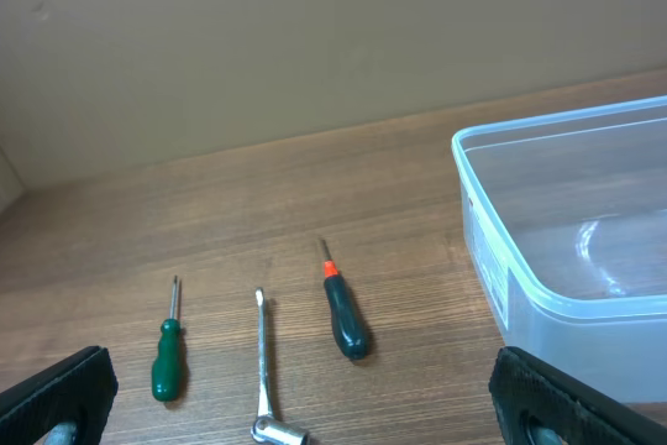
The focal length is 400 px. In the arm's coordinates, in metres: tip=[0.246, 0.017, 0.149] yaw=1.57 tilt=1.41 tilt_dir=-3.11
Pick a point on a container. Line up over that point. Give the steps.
Container: pixel (581, 178)
Spot straight below the gripper: below the image
Offset right in the image ≈ 0.199 m
Offset up in the image ≈ 0.218 m
Image right, in the arm's axes = (cos(yaw), sin(yaw)) = (cos(1.57), sin(1.57)) = (0.001, 1.000)
Image up, in the arm's axes = (-sin(yaw), cos(yaw)) = (-1.000, 0.001)
Move = offset right · image right + offset up · image up = 0.199 · (0.001, 1.000) + 0.218 · (-1.000, 0.001) = (-0.218, 0.199) m
New position = tip + move = (0.246, 0.017) + (-0.218, 0.199) = (0.028, 0.216) m
Length of the move = √((-0.218)² + 0.199²) = 0.295 m
Already lined up (within 0.02 m)? 0.295 ≥ 0.02, so no
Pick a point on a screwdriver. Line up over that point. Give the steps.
Screwdriver: pixel (350, 334)
Spot straight below the gripper: below the image
Offset right in the image ≈ 0.002 m
Offset up in the image ≈ 0.123 m
Image right, in the arm's axes = (cos(yaw), sin(yaw)) = (cos(1.57), sin(1.57)) = (0.001, 1.000)
Image up, in the arm's axes = (-sin(yaw), cos(yaw)) = (-1.000, 0.001)
Move = offset right · image right + offset up · image up = 0.002 · (0.001, 1.000) + 0.123 · (-1.000, 0.001) = (-0.123, 0.002) m
New position = tip + move = (0.246, 0.017) + (-0.123, 0.002) = (0.123, 0.019) m
Length of the move = √((-0.123)² + 0.002²) = 0.123 m
Already lined up (within 0.02 m)? 0.123 ≥ 0.02, so no
